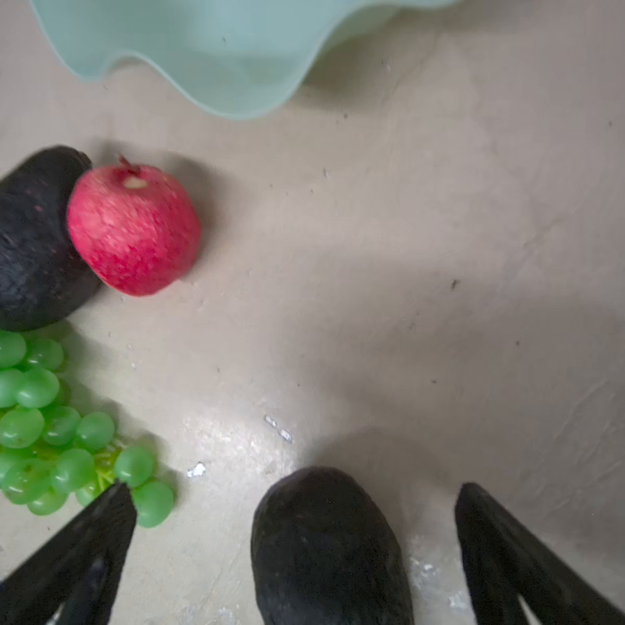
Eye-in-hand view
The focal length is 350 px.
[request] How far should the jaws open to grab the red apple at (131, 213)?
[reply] It measures about 50 millimetres.
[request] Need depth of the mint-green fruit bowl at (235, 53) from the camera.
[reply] About 182 millimetres from the camera.
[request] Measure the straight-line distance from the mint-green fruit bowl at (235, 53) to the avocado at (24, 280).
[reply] Somewhere around 146 millimetres.
